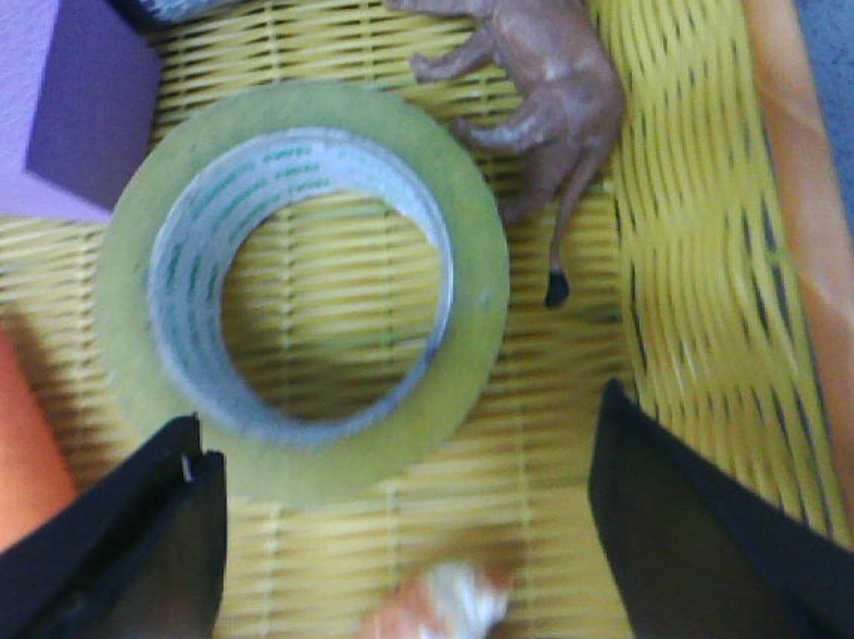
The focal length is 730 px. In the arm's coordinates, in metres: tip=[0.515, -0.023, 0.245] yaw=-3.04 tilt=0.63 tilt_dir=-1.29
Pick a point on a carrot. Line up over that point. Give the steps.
Carrot: pixel (17, 478)
Where the gripper would land: (454, 461)
Gap right in the image: about -0.123 m
Gap up in the image: about -0.003 m
Image right, in the arm's axes = (cos(yaw), sin(yaw)) = (cos(-3.04), sin(-3.04)) = (-0.995, -0.101)
Image up, in the arm's axes = (-sin(yaw), cos(yaw)) = (0.101, -0.995)
Move = gap right * image right + gap up * image up = -0.123 * (-0.995, -0.101) + (-0.003) * (0.101, -0.995) = (0.122, 0.015) m
Goal = tip + move = (0.515, -0.023) + (0.122, 0.015) = (0.637, -0.008) m
Distance to move = sqrt(0.122^2 + 0.015^2) = 0.123 m
Lined up before the move (within 0.02 m)? 0.123 >= 0.02, so no
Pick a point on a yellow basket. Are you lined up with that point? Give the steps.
Yellow basket: pixel (707, 304)
Where the gripper would land: (454, 461)
Gap right in the image: about 0.071 m
Gap up in the image: about 0.040 m
Image right, in the arm's axes = (cos(yaw), sin(yaw)) = (cos(-3.04), sin(-3.04)) = (-0.995, -0.101)
Image up, in the arm's axes = (-sin(yaw), cos(yaw)) = (0.101, -0.995)
Move = gap right * image right + gap up * image up = 0.071 * (-0.995, -0.101) + 0.040 * (0.101, -0.995) = (-0.067, -0.047) m
Goal = tip + move = (0.515, -0.023) + (-0.067, -0.047) = (0.448, -0.070) m
Distance to move = sqrt((-0.067)^2 + (-0.047)^2) = 0.082 m
Lined up (within 0.02 m)? 0.082 >= 0.02, so no
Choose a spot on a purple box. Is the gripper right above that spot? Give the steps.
Purple box: pixel (38, 84)
Where the gripper would land: (454, 461)
Gap right in the image: about -0.103 m
Gap up in the image: about 0.100 m
Image right, in the arm's axes = (cos(yaw), sin(yaw)) = (cos(-3.04), sin(-3.04)) = (-0.995, -0.101)
Image up, in the arm's axes = (-sin(yaw), cos(yaw)) = (0.101, -0.995)
Move = gap right * image right + gap up * image up = -0.103 * (-0.995, -0.101) + 0.100 * (0.101, -0.995) = (0.113, -0.089) m
Goal = tip + move = (0.515, -0.023) + (0.113, -0.089) = (0.628, -0.112) m
Distance to move = sqrt(0.113^2 + (-0.089)^2) = 0.144 m
Lined up (within 0.02 m)? 0.144 >= 0.02, so no
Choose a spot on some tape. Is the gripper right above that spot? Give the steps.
Tape: pixel (269, 148)
Where the gripper would land: (454, 461)
Gap right in the image: about -0.046 m
Gap up in the image: about 0.086 m
Image right, in the arm's axes = (cos(yaw), sin(yaw)) = (cos(-3.04), sin(-3.04)) = (-0.995, -0.101)
Image up, in the arm's axes = (-sin(yaw), cos(yaw)) = (0.101, -0.995)
Move = gap right * image right + gap up * image up = -0.046 * (-0.995, -0.101) + 0.086 * (0.101, -0.995) = (0.054, -0.081) m
Goal = tip + move = (0.515, -0.023) + (0.054, -0.081) = (0.569, -0.104) m
Distance to move = sqrt(0.054^2 + (-0.081)^2) = 0.097 m
Lined up (within 0.02 m)? 0.097 >= 0.02, so no
